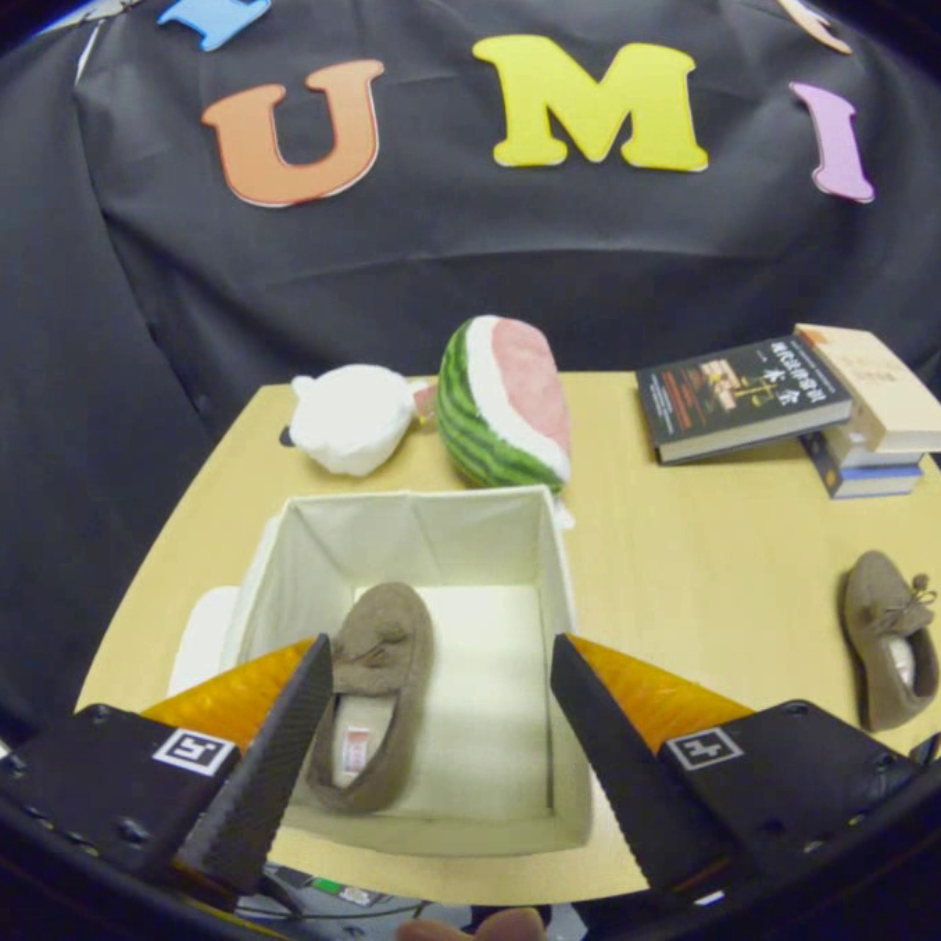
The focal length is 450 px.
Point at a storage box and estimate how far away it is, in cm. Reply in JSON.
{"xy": [464, 550], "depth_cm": 35.0}
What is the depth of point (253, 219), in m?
0.640
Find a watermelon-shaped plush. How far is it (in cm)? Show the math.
Location: (501, 397)
Edges: (436, 403), (564, 403)
Span in pixels = 564 - 436 = 128 px
Physical span ~ 13.7 cm
Depth = focal length * physical span / span in pixels = 450 * 13.7 / 128 = 48.2 cm
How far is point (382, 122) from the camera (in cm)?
52.0
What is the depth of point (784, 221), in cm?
52.1
